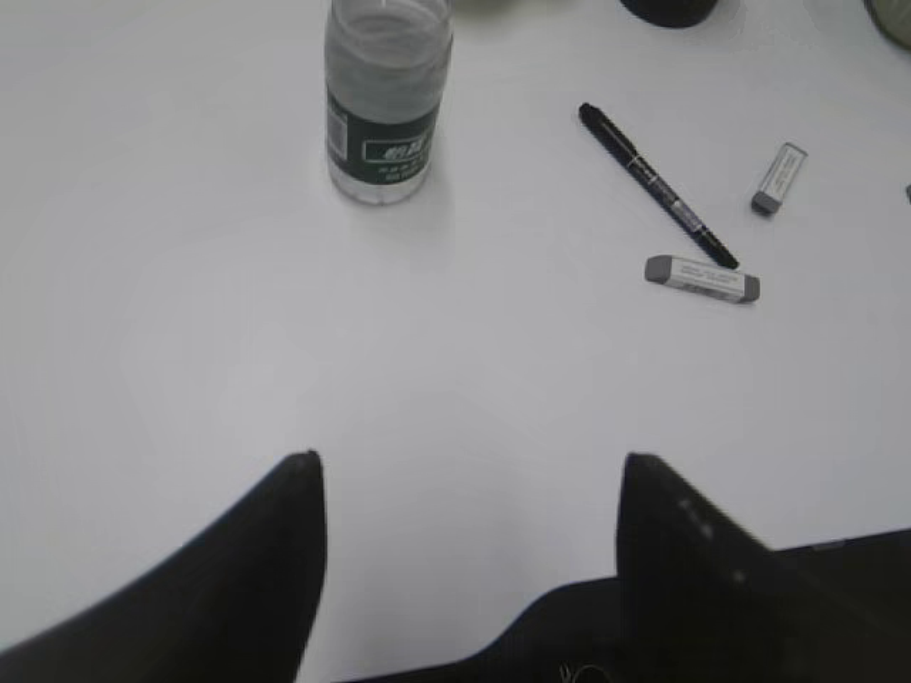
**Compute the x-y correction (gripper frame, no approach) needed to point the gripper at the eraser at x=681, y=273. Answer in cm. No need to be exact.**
right: 13 cm / down: 5 cm

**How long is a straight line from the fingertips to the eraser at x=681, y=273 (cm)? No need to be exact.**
32 cm

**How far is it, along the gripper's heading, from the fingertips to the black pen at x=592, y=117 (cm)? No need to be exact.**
36 cm

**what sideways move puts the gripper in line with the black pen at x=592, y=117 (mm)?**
right: 82 mm

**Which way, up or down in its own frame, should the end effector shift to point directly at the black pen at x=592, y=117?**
up

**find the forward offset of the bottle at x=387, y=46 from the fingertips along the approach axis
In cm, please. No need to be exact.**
22 cm

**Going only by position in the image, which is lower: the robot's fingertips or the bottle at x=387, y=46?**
the robot's fingertips

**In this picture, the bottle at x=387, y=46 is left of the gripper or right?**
left

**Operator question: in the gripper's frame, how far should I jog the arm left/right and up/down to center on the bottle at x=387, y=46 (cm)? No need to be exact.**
left: 3 cm / up: 8 cm

